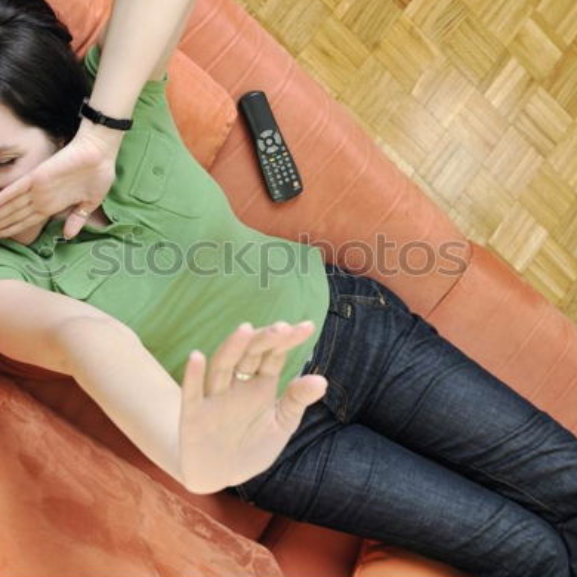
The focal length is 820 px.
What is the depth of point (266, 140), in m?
1.595
